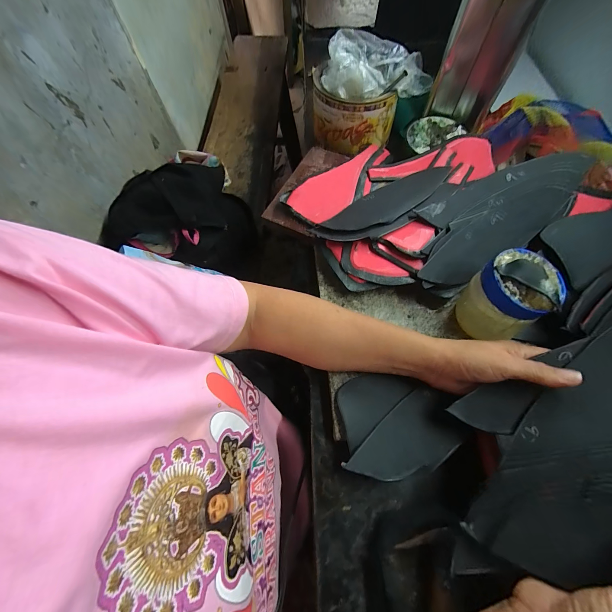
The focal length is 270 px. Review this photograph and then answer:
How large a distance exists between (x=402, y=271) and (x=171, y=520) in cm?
34.0

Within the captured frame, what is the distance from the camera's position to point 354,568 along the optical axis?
0.273 m

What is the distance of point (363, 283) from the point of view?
36.1 centimetres

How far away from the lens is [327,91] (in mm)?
437

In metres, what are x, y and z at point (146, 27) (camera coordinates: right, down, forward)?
(-0.468, -0.814, 0.790)

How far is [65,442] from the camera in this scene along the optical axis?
147 millimetres

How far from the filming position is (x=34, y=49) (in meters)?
0.476

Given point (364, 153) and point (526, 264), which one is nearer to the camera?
point (526, 264)

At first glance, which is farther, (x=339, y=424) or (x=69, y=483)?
(x=339, y=424)

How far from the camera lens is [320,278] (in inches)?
15.53

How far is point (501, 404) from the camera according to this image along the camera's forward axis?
268mm

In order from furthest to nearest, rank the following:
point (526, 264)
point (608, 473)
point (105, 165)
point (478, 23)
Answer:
point (105, 165) > point (478, 23) > point (526, 264) > point (608, 473)

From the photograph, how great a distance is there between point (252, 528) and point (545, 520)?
0.835 ft

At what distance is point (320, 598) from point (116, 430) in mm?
265

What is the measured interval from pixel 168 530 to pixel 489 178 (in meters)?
0.515

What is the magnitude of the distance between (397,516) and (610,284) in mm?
362

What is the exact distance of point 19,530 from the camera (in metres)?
0.120

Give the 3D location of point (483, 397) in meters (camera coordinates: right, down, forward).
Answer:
(0.181, 0.094, 0.275)

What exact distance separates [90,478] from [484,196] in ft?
1.585

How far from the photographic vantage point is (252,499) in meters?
0.279

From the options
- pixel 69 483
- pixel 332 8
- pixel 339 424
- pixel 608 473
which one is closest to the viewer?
pixel 69 483

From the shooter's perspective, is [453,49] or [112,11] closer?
[453,49]

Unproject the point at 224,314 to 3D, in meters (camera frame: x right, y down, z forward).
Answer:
(-0.082, 0.009, 0.274)
